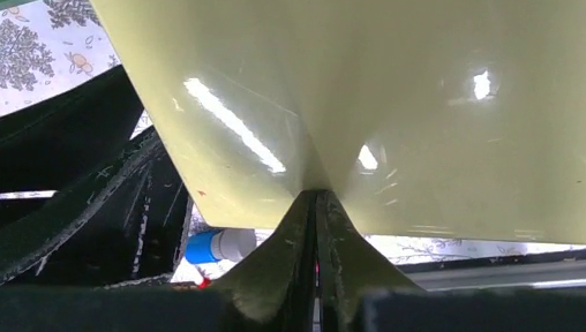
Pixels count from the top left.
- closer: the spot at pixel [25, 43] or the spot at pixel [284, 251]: The spot at pixel [284, 251]
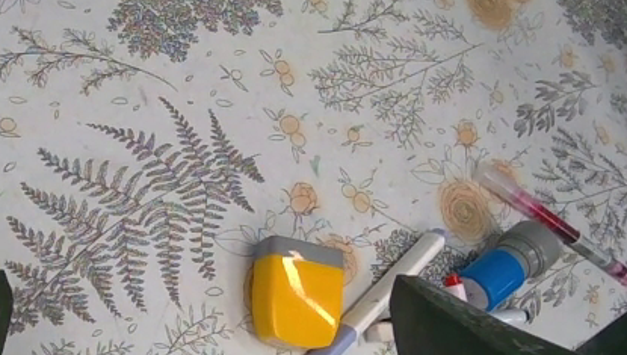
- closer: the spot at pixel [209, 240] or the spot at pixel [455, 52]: The spot at pixel [209, 240]
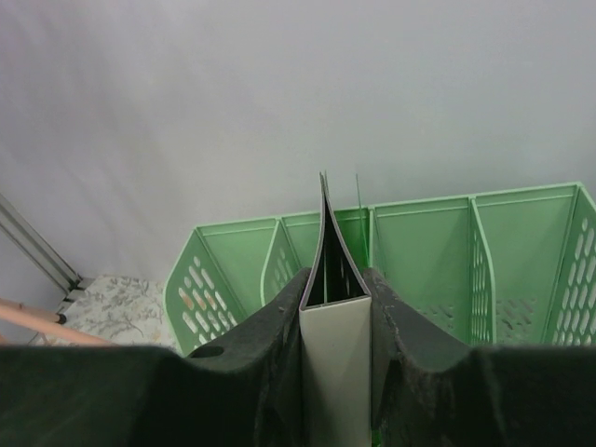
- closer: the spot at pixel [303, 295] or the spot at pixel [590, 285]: The spot at pixel [303, 295]
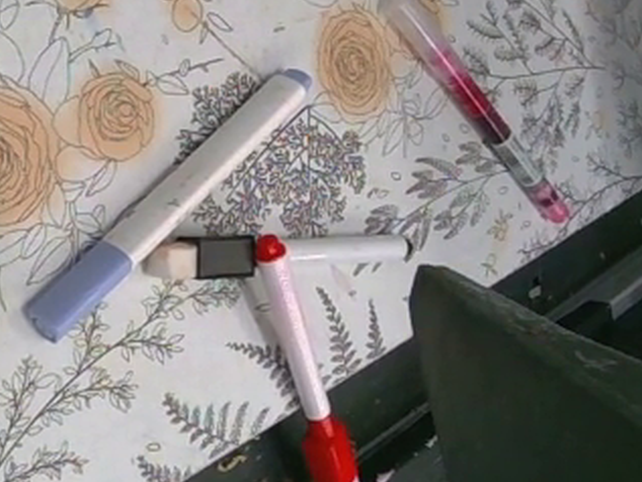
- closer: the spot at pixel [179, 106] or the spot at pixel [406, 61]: The spot at pixel [179, 106]
